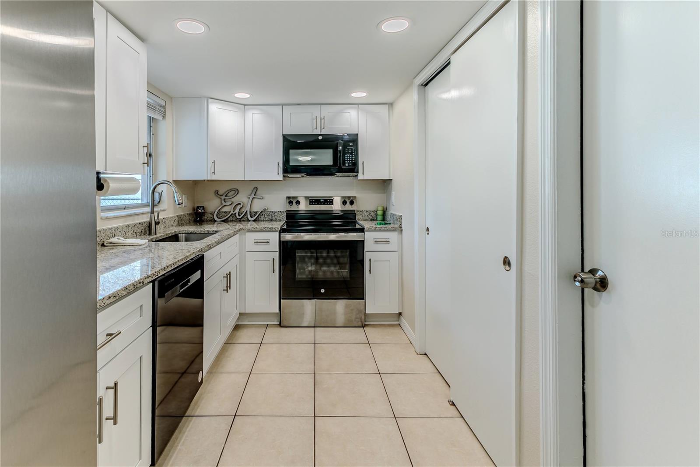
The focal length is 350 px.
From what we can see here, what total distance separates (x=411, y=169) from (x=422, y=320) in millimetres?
1244

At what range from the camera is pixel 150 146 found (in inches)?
125

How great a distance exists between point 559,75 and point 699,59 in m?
0.39

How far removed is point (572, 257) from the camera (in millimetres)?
1173

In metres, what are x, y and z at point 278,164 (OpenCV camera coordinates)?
(-0.75, -0.73, 3.68)

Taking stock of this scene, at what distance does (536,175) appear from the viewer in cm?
127

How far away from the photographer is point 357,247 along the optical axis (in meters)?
3.31

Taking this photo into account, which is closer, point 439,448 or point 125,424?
point 125,424

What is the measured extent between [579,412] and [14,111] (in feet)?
5.09

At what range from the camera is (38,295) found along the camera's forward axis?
349 mm

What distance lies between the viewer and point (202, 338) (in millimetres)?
2043

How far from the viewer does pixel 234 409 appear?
6.50 feet

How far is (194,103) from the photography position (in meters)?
3.35

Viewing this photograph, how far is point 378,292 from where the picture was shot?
3377mm

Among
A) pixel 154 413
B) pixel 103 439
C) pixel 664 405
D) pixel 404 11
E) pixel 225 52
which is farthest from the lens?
pixel 225 52

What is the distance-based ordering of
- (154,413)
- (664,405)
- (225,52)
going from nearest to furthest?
(664,405)
(154,413)
(225,52)

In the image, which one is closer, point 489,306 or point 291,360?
point 489,306

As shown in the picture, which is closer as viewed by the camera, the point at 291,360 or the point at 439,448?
the point at 439,448

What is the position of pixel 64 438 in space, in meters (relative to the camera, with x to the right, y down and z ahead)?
(-0.32, 0.23, 0.39)

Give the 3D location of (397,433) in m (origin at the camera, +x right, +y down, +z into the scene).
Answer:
(0.25, 1.03, 1.79)

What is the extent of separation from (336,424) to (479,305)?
3.23 feet

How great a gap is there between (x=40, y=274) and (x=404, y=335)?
3047 millimetres

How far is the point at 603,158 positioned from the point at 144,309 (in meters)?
1.71
